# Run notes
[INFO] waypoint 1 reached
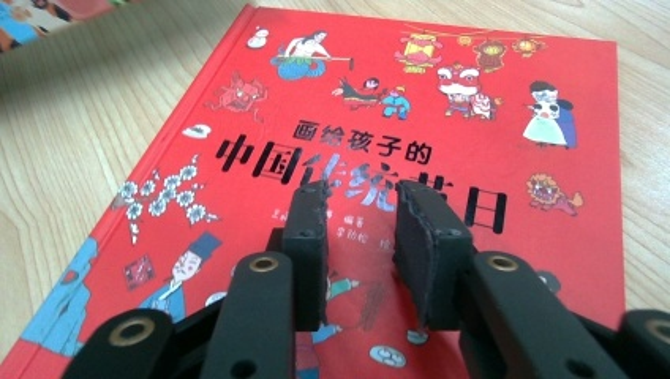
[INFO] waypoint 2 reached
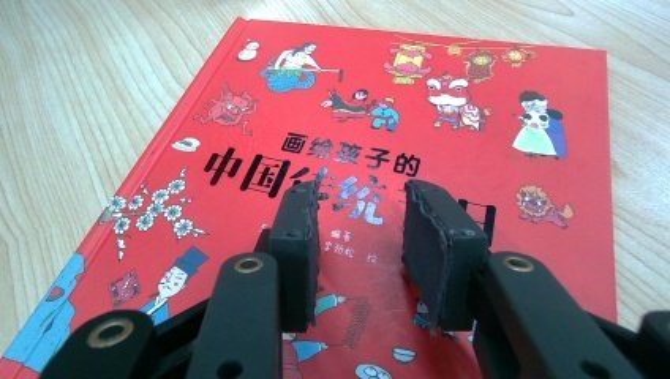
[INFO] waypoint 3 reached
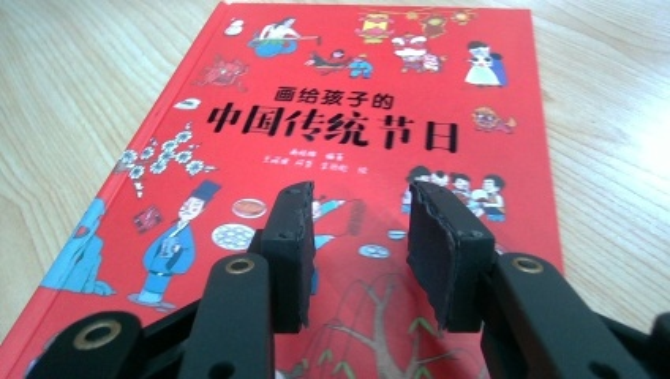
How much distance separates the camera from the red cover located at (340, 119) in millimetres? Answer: 148
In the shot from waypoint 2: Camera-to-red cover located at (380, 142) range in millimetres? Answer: 132
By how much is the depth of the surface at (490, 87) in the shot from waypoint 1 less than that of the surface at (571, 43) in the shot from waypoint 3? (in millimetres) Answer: 37
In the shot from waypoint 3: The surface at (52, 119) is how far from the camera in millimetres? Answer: 185
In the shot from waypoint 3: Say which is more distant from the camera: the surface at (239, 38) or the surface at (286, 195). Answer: surface at (239, 38)
